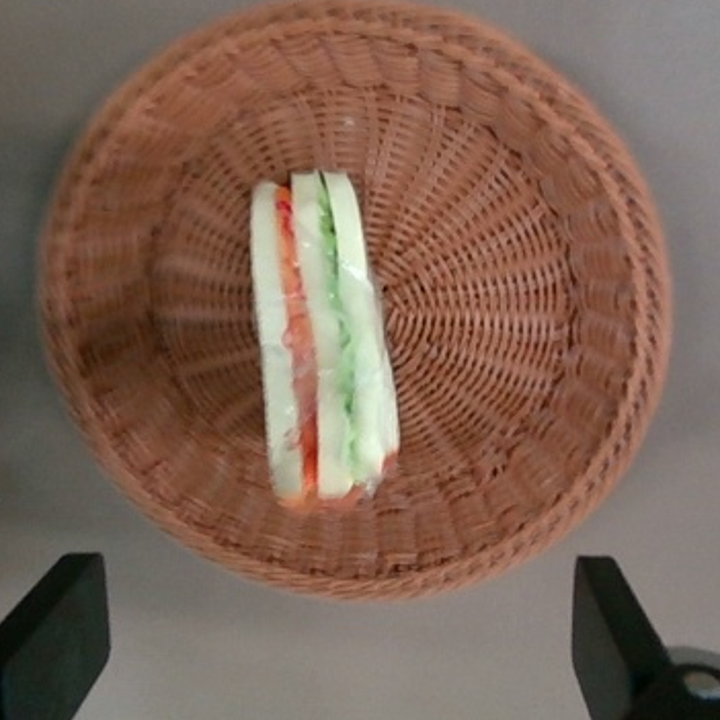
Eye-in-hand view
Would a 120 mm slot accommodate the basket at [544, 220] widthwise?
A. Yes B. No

B.

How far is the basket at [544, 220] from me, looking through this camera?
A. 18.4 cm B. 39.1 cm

B.

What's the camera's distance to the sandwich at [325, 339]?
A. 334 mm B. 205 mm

A.

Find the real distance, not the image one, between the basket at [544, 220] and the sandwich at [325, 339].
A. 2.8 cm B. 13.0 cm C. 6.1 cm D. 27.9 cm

B.

